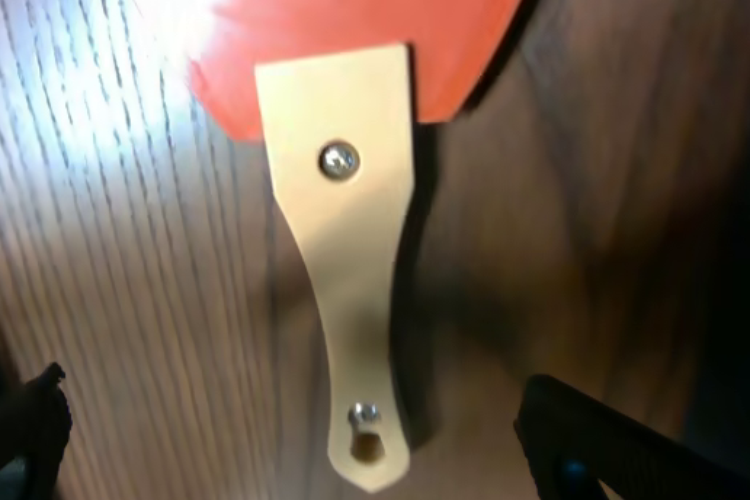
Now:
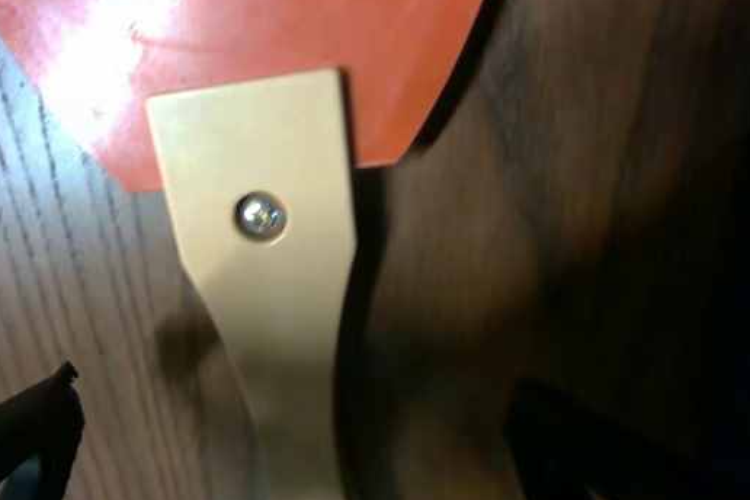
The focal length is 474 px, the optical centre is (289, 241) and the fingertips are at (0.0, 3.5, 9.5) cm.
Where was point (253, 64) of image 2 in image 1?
[337, 40]
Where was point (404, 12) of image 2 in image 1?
out of view
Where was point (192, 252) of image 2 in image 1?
[283, 190]
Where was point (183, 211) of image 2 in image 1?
[278, 156]
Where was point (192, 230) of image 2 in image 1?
[284, 172]
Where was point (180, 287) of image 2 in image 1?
[267, 220]
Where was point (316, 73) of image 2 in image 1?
[389, 48]
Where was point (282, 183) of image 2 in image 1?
[357, 135]
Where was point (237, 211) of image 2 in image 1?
[321, 157]
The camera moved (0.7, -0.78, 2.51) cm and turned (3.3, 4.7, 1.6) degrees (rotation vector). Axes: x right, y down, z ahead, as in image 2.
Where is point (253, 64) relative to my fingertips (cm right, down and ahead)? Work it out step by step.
In image 1: (337, 40)
Lens distortion: small
With the camera's turn undone = (337, 40) rotated by (-3.3, -4.7, -1.6) degrees = (292, 72)
Parallax in x = 292 - 253 = 39 px
Pixels from centre = 292 - 289 = 3 px
Depth = (focal length · move right - pixels from centre · move ahead) / parallax = (474 · 0.7 - 3 · 2.51) / 39 = (331.8 - 7.53) / 39 = 324.27 / 39 = 8.3 cm
Right of the camera = (x - centre x) · depth / focal length = (253 - 289) · 8.3 / 474 = -0.6 cm
Down from the camera = (y - centre y) · depth / focal length = (64 - 241) · 8.3 / 474 = -3.1 cm
From the fingertips = (right, down, depth) - fingertips = (-0.6, -3.1, 8.3) - (0.0, 3.5, 9.5) = (-0.6, -6.6, -1.2) cm
Between the fingers? no
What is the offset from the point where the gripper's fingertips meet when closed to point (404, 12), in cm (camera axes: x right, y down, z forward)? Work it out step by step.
In image 1: out of view, so can't triangulate
Estimated depth ≈ 7.5 cm
Right of the camera = (x - centre x) · depth / focal length = (404 - 289) · 7.5 / 474 = 1.8 cm
Down from the camera = (y - centre y) · depth / focal length = (12 - 241) · 7.5 / 474 = -3.6 cm
From the fingertips = (right, down, depth) - fingertips = (1.8, -3.6, 7.5) - (0.0, 3.5, 9.5) = (1.8, -7.1, -2.0) cm
Between the fingers? no
